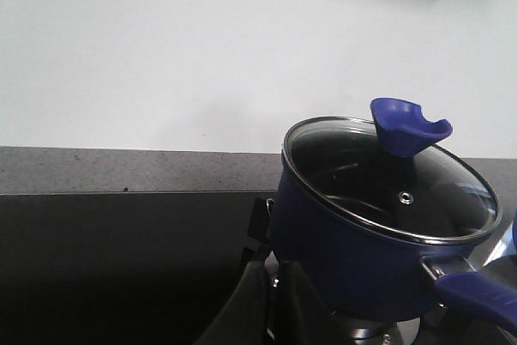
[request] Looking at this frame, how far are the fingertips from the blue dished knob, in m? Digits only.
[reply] 0.197
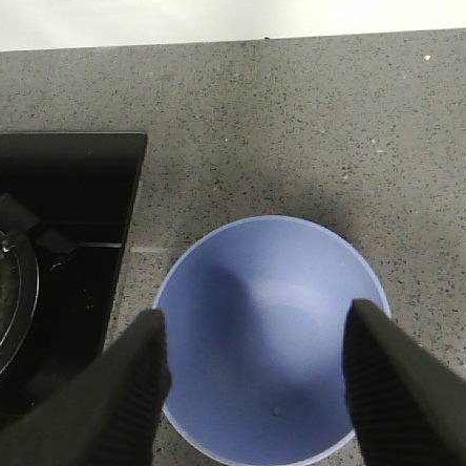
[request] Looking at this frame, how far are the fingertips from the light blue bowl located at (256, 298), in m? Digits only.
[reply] 0.264
